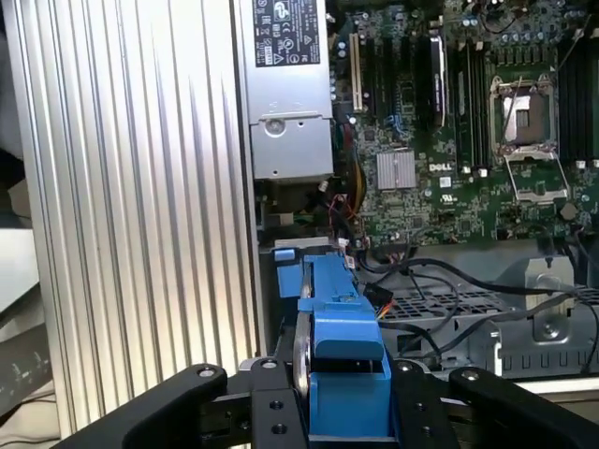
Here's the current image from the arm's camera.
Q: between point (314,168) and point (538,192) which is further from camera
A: Point (538,192).
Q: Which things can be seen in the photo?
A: A ridged metal panel, a power supply, a green motherboard, a heatsink, cables, a blue plastic part and a black gripper are in view.
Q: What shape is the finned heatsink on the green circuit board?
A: Roughly square
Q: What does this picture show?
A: A black gripper holds a blue plastic part over an open computer case with a green motherboard, next to a ridged silver metal panel.
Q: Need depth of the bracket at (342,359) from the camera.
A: About 0.103 meters.
